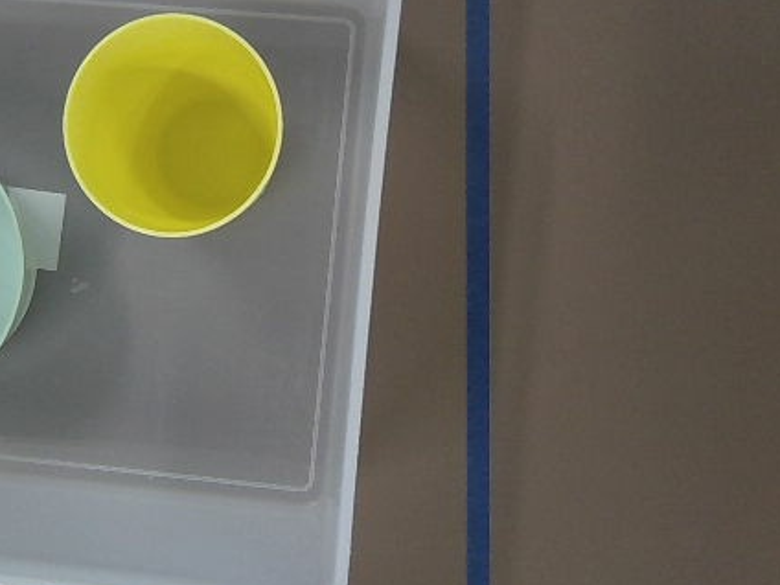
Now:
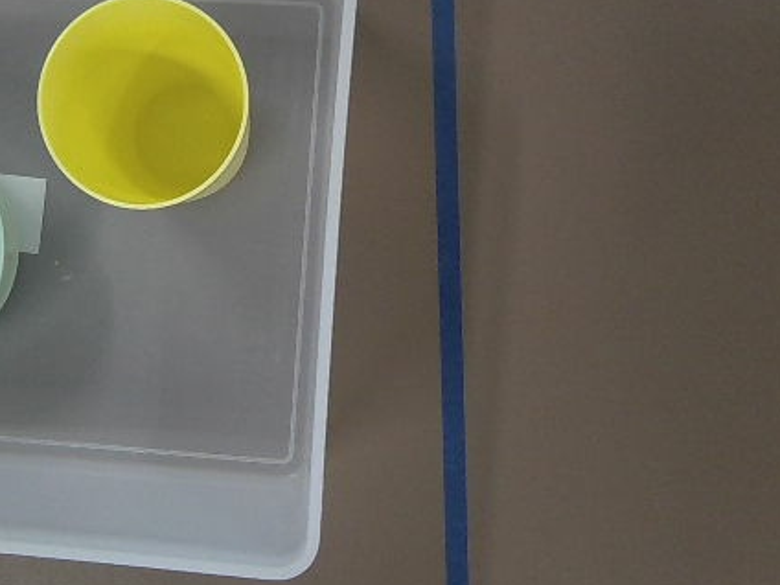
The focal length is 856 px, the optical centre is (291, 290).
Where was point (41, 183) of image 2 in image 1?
[60, 198]
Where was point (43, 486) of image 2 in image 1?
[57, 511]
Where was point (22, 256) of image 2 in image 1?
[40, 273]
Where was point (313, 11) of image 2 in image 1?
[344, 28]
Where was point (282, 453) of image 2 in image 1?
[302, 480]
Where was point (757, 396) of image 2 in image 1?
out of view
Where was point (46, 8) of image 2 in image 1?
[67, 17]
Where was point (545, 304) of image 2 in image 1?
[576, 334]
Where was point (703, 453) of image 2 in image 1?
[734, 490]
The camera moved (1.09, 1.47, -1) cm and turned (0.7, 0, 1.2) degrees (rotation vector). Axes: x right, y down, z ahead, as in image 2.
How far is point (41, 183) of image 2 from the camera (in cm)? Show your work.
Match in image 1: (60, 198)
Lens distortion: small
With the camera's turn undone = (60, 198) rotated by (-0.7, 0, -1.2) degrees = (59, 213)
Parallax in y = 213 - 183 = 30 px
Pixels from centre = 213 - 290 = -77 px
Depth = (focal length * move down - pixels from centre * move ahead) / parallax = (856 * 1.47 - (-77) * (-1)) / 30 = (1258.32 - 77) / 30 = 1181.32 / 30 = 39.4 cm
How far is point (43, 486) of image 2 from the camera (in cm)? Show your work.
Match in image 1: (57, 511)
Lens distortion: small
With the camera's turn undone = (57, 511) rotated by (-0.7, 0, -1.2) degrees = (61, 527)
Parallax in y = 527 - 486 = 41 px
Pixels from centre = 527 - 290 = 237 px
Depth = (focal length * move down - pixels from centre * move ahead) / parallax = (856 * 1.47 - 237 * (-1)) / 41 = (1258.32 - (-237)) / 41 = 1495.32 / 41 = 36.5 cm
